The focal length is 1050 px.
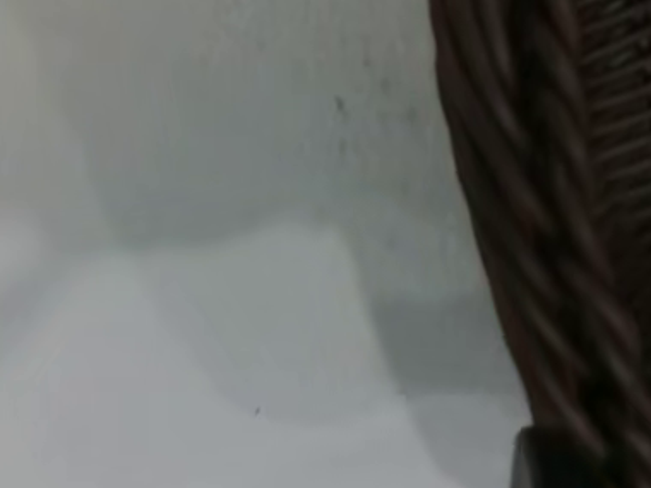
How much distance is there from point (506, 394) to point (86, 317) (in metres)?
0.109

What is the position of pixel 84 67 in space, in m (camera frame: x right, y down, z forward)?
(-0.049, -0.036, 0.214)

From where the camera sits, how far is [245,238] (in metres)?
0.236

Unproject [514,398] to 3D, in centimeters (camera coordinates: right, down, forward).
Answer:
(4.9, 4.0, 27.2)

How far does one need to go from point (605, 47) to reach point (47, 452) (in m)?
0.152

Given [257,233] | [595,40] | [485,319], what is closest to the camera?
[595,40]

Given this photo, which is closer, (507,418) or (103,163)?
(103,163)

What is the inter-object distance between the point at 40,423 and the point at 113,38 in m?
0.089

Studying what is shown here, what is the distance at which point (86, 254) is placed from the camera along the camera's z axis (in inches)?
8.96

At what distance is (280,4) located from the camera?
0.220 m

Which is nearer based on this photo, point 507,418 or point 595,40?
point 595,40

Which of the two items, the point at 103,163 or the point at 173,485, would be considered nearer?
the point at 103,163

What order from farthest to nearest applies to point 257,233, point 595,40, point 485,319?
point 485,319 > point 257,233 > point 595,40

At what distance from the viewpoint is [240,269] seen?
0.239m

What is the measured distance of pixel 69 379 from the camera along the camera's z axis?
0.774ft

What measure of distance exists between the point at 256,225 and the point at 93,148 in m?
0.040

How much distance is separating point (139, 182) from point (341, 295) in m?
0.055

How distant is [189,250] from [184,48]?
45 millimetres

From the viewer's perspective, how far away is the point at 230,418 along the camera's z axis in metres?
0.251

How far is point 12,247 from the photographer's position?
223mm

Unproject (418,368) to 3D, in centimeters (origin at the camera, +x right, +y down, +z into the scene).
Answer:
(2.3, 3.1, 26.1)

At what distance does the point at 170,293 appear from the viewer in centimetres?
23.6

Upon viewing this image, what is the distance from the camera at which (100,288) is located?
0.758ft
